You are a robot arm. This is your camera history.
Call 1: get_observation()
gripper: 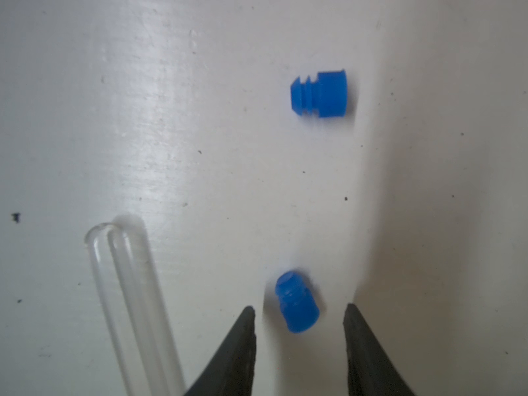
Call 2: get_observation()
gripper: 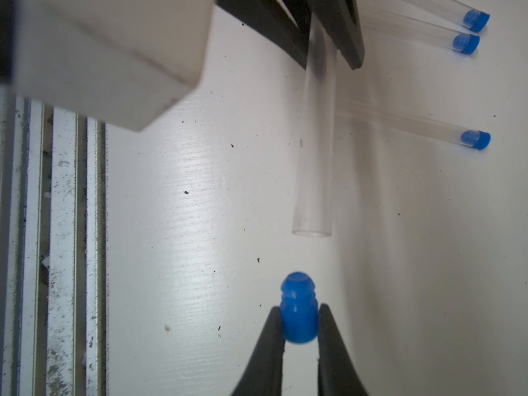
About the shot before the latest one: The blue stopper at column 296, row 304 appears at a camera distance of 10 centimetres.
